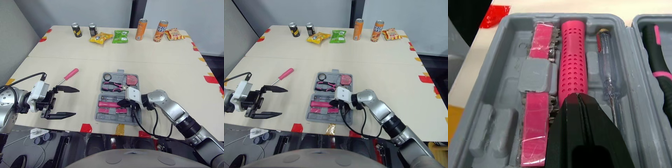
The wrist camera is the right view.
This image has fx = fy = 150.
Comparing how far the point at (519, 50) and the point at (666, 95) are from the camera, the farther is the point at (519, 50).
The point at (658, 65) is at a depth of 116 mm.
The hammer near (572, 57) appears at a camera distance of 123 mm.
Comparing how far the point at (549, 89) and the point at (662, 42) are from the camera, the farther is the point at (662, 42).
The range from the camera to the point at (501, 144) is 96 mm.
